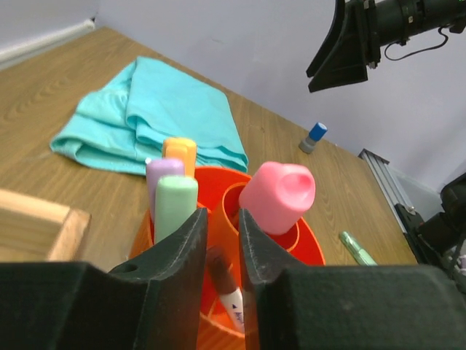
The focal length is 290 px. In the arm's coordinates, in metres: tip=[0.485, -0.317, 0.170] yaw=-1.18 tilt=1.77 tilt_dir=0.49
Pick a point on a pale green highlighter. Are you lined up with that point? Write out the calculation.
Pale green highlighter: at (177, 191)
Where the gripper would land if lowered vertically: (155, 330)
Gap right in the picture ≈ -0.025 m (measured parallel to the ground, though from here the point appears right of the landing spot)
Gap up in the picture ≈ 0.013 m
Picture right, in the arm's axes = (cos(yaw), sin(yaw)) = (cos(-1.18), sin(-1.18)) = (0.381, -0.925)
Picture up, in the arm's axes = (-sin(yaw), cos(yaw)) = (0.925, 0.381)
Move = gap right · picture right + gap up · picture up = -0.025 · (0.381, -0.925) + 0.013 · (0.925, 0.381) = (0.002, 0.028) m
New position = tip + move = (0.485, -0.317) + (0.002, 0.028) = (0.487, -0.289) m
Length of the move = √(0.002² + 0.028²) = 0.028 m
Lined up (within 0.02 m)? 0.028 ≥ 0.02, so no
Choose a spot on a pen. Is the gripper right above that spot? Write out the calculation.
Pen: at (360, 254)
Where the gripper would land if lowered vertically: (155, 330)
Gap right in the picture ≈ 0.270 m
Gap up in the picture ≈ 0.158 m
Picture right, in the arm's axes = (cos(yaw), sin(yaw)) = (cos(-1.18), sin(-1.18)) = (0.381, -0.925)
Picture up, in the arm's axes = (-sin(yaw), cos(yaw)) = (0.925, 0.381)
Move = gap right · picture right + gap up · picture up = 0.270 · (0.381, -0.925) + 0.158 · (0.925, 0.381) = (0.249, -0.190) m
New position = tip + move = (0.485, -0.317) + (0.249, -0.190) = (0.734, -0.507) m
Length of the move = √(0.249² + (-0.190)²) = 0.313 m
Lined up (within 0.02 m)? 0.313 ≥ 0.02, so no
